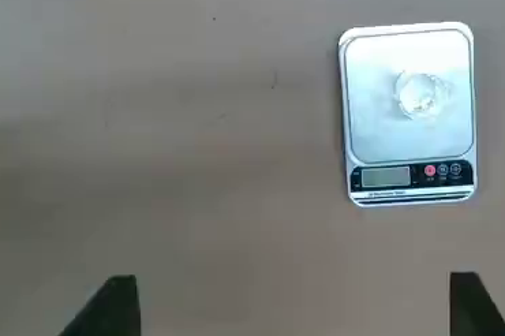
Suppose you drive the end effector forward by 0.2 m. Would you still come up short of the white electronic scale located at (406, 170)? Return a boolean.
true
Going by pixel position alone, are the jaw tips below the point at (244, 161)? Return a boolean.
true
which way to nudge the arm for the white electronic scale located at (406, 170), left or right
right
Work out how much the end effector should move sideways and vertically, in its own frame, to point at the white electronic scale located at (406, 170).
right: 0.094 m, then down: 0.083 m
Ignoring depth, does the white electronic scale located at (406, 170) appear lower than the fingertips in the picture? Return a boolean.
false
